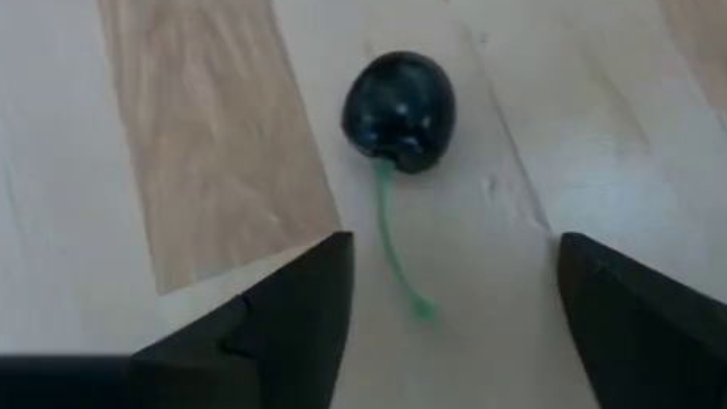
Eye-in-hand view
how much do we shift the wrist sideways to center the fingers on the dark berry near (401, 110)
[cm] 1.2 cm left
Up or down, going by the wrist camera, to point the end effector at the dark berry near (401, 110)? up
